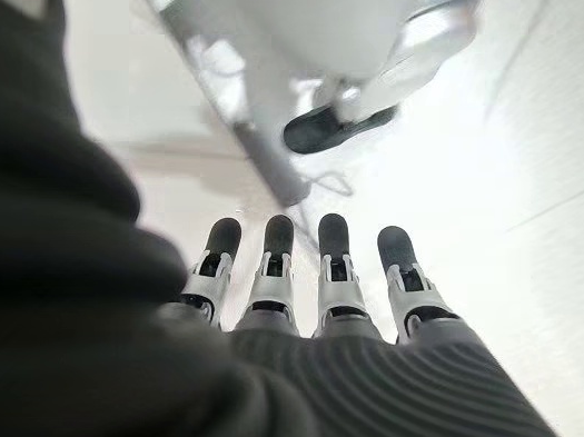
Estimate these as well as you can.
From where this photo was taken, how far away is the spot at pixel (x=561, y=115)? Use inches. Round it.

Around 19 inches

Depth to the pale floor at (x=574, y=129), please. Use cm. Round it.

Around 49 centimetres

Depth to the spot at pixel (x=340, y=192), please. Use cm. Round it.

Around 53 centimetres

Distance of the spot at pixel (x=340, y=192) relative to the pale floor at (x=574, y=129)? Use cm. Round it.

Around 33 centimetres

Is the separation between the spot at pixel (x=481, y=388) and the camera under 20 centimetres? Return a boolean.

True

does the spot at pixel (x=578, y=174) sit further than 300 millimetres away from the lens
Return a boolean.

True

